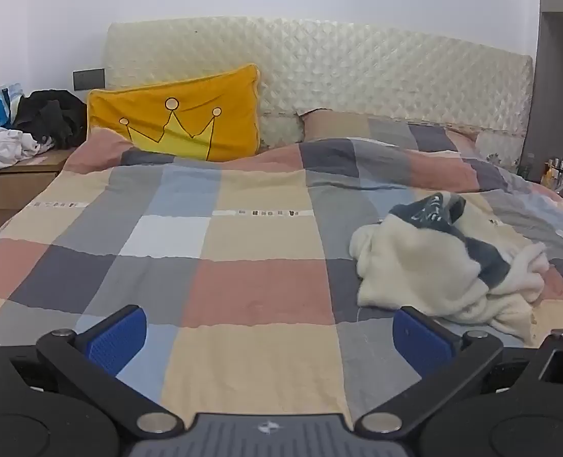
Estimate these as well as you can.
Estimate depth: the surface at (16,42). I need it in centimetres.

Roughly 130.2 cm.

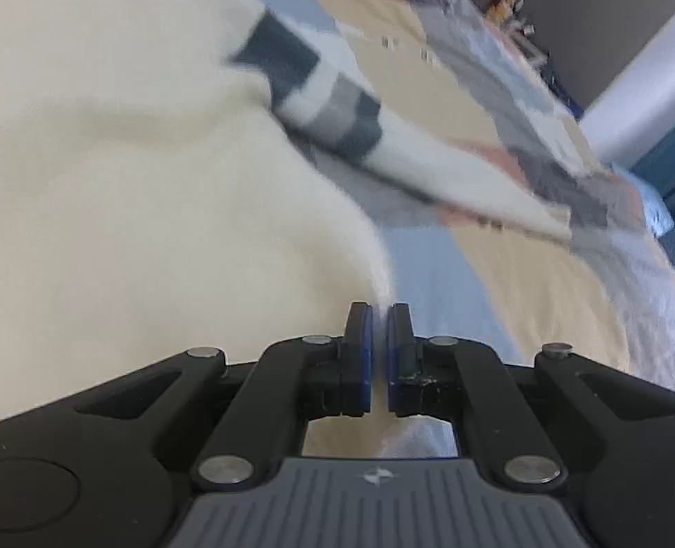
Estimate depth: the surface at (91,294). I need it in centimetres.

Roughly 28.8 cm.

